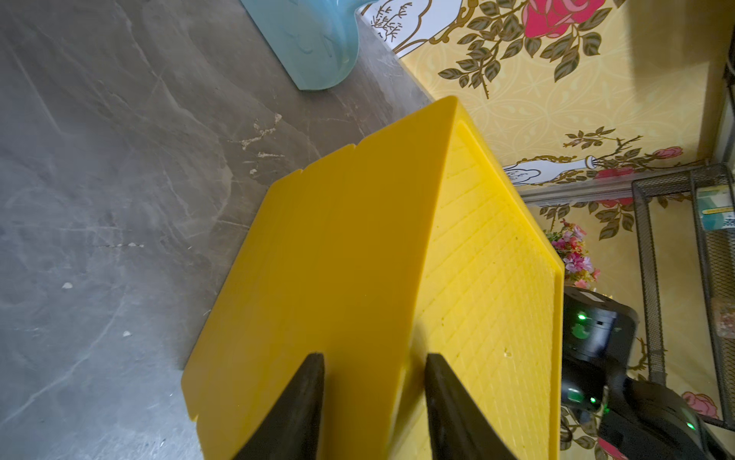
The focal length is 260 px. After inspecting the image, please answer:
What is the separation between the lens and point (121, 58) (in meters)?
0.206

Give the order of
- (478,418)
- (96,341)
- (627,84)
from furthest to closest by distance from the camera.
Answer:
(627,84), (96,341), (478,418)

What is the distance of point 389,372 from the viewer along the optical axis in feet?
0.275

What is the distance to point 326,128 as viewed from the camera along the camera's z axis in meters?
0.334

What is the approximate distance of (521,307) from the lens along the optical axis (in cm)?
16.2

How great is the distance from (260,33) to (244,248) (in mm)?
223

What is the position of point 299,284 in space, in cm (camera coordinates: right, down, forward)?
(-3.9, 3.2, 14.6)

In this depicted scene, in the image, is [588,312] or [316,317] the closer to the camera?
[316,317]

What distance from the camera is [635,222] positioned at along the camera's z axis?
60.4cm

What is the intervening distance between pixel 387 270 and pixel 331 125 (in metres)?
0.280

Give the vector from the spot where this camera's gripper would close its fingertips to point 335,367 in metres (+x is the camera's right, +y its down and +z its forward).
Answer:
(-0.013, 0.002, 0.005)

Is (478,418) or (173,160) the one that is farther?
(173,160)

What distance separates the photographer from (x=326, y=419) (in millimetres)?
92

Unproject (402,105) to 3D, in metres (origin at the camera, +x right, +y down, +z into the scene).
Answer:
(0.057, -0.191, 0.442)

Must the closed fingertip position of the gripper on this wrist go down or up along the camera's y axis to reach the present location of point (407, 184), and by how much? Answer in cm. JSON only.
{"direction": "up", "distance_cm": 6.7}

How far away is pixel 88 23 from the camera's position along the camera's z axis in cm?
19.5

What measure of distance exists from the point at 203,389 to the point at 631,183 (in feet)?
2.863

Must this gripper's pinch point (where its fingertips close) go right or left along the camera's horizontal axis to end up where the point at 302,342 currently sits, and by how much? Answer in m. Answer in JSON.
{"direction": "left", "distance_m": 0.032}

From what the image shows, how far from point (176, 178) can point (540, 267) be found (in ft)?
1.015

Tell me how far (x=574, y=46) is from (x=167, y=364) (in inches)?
24.33

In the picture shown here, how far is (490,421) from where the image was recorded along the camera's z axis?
118mm

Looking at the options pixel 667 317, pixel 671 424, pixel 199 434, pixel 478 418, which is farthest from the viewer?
pixel 667 317

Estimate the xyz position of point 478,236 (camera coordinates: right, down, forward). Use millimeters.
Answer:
(56, 6, 131)

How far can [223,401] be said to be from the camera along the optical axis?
0.152 meters

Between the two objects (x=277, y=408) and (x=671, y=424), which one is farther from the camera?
(x=671, y=424)

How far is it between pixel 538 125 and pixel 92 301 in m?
0.697

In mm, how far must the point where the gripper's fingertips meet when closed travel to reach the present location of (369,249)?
45
